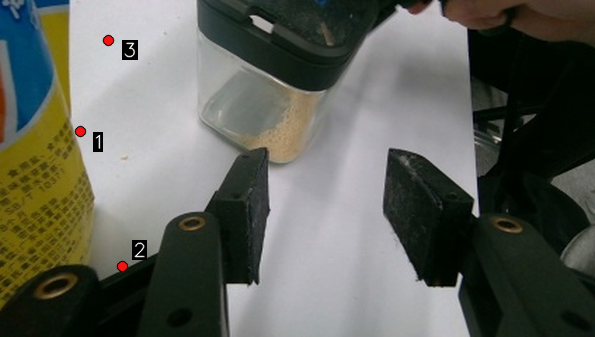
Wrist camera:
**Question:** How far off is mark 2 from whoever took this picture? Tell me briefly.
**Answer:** About 141 mm from the camera.

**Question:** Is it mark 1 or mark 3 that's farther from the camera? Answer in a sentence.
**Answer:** Mark 3 sits farther back.

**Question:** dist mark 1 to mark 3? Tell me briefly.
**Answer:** Around 78 mm.

